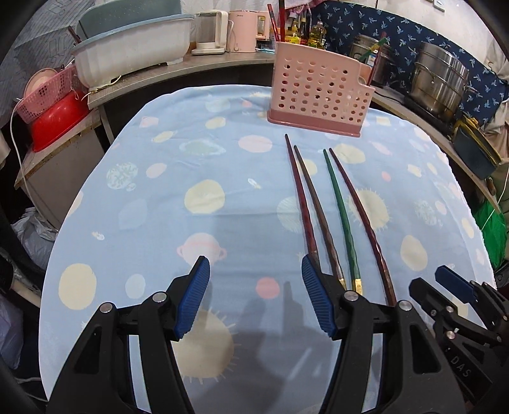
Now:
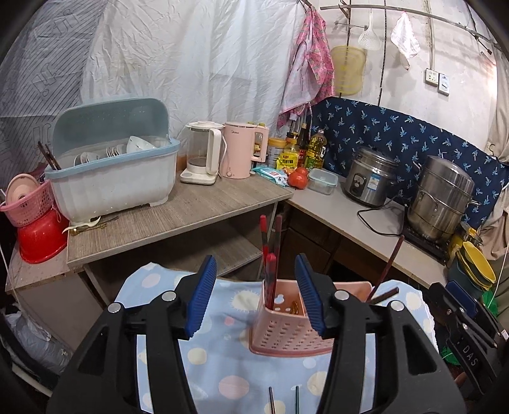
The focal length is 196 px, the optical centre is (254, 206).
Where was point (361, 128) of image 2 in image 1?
[360, 25]
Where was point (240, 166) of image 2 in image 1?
[246, 42]
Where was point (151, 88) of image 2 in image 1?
out of view
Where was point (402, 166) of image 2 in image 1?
[401, 58]
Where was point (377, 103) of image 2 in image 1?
[374, 7]
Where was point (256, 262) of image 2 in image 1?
hidden
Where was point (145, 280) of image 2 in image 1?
[165, 96]
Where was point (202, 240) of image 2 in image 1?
hidden
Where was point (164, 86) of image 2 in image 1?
out of view
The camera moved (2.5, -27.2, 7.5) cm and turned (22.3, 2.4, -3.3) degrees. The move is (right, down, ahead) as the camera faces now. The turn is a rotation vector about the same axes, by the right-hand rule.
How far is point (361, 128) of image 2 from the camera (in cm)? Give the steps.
Same point in image 1: (360, 25)
Lens distortion: too large to triangulate
Estimated depth ≈ 99.7 cm
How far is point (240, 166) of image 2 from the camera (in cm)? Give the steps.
Same point in image 1: (246, 42)
Lens distortion: too large to triangulate
Estimated depth ≈ 80.9 cm
